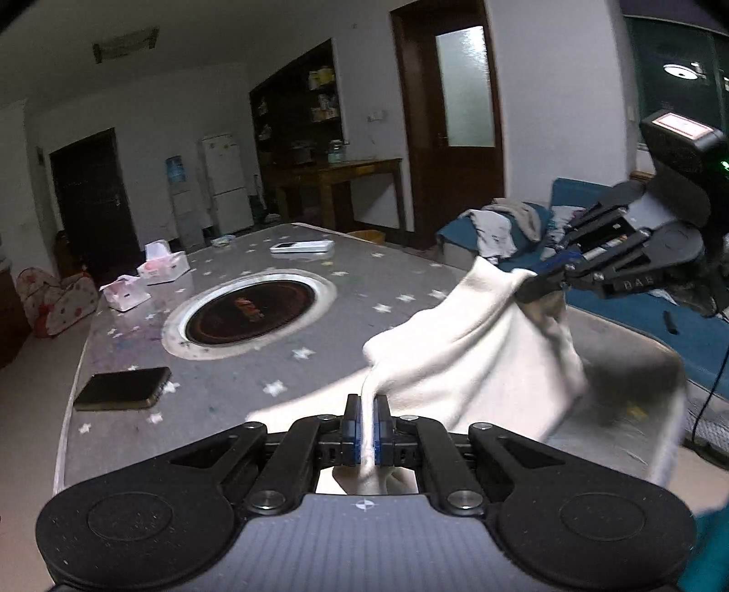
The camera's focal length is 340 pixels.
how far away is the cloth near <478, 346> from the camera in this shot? 0.20m
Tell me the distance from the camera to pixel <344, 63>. 2.47m
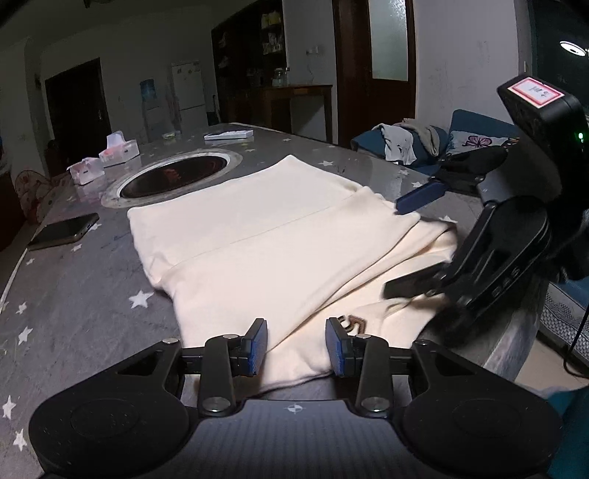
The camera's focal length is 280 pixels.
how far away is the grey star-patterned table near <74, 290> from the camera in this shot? 0.23m
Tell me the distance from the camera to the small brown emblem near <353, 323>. 0.17m
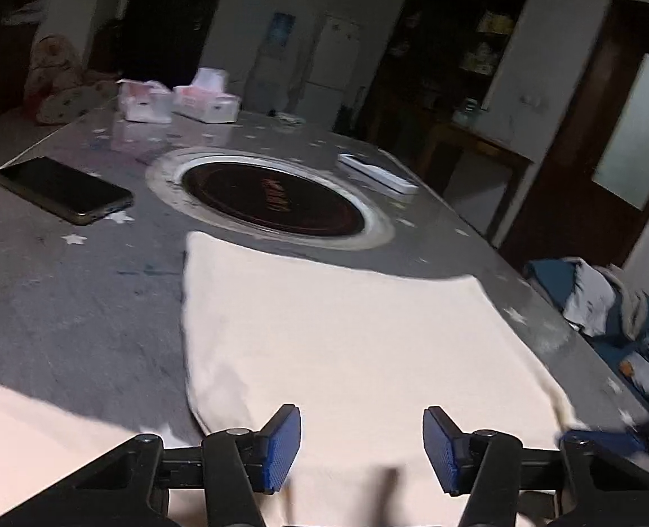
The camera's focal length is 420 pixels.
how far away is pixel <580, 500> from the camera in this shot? 0.05m
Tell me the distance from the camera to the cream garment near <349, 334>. 0.29m
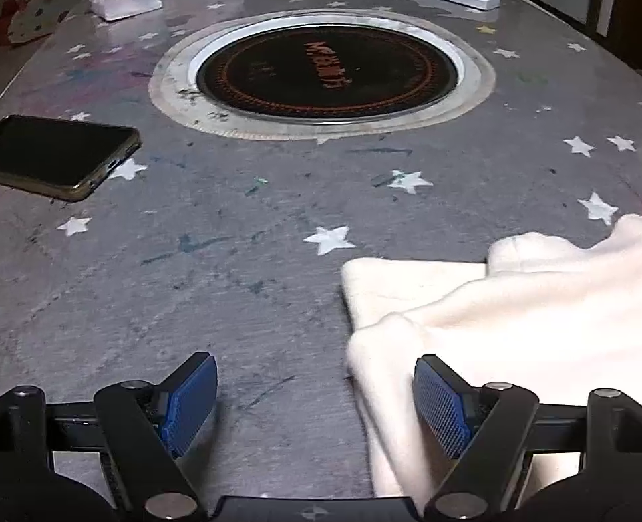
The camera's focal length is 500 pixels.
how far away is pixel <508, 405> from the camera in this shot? 0.09m
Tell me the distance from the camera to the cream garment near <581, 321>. 0.19m
